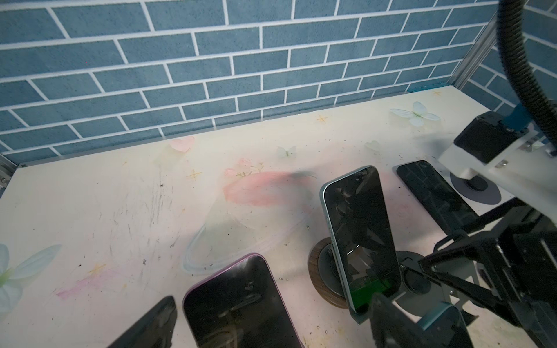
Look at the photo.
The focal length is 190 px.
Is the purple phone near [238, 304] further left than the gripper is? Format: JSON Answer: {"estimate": true}
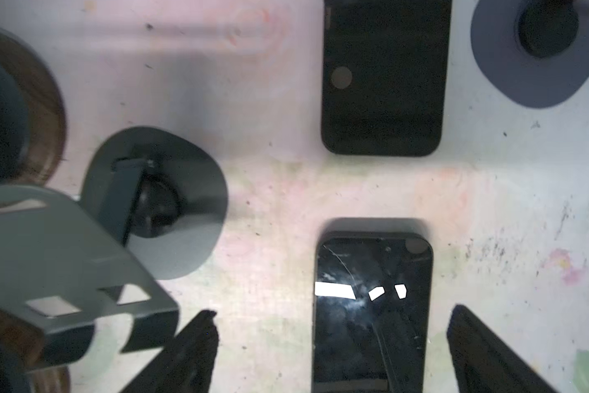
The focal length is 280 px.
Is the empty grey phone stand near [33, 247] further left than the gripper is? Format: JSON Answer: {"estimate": true}
